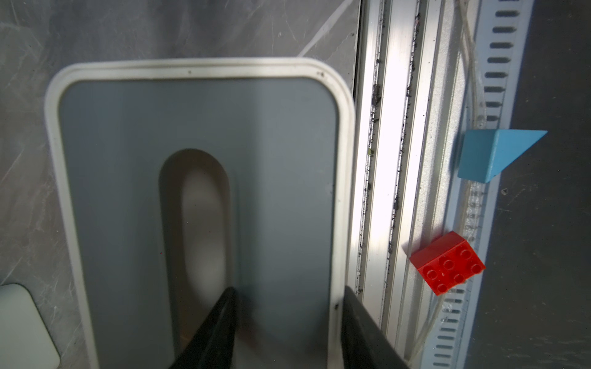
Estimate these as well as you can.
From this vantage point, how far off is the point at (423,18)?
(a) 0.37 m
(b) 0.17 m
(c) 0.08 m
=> (b) 0.17 m
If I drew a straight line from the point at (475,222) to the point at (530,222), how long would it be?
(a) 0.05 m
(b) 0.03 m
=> (a) 0.05 m
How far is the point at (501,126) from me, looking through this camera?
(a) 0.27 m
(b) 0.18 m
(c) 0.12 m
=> (b) 0.18 m
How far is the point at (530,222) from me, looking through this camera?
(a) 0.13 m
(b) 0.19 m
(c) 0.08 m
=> (b) 0.19 m
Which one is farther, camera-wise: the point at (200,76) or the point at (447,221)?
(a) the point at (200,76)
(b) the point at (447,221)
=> (b) the point at (447,221)
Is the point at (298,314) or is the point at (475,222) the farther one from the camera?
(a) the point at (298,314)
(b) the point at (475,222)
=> (b) the point at (475,222)
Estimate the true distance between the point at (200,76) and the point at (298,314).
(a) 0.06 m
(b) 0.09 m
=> (b) 0.09 m
